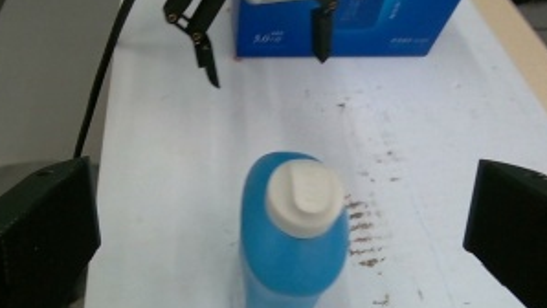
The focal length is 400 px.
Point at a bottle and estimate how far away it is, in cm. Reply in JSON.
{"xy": [287, 253], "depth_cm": 17.2}
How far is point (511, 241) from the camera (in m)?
0.08
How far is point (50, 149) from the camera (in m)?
1.15
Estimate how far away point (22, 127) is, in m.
1.18
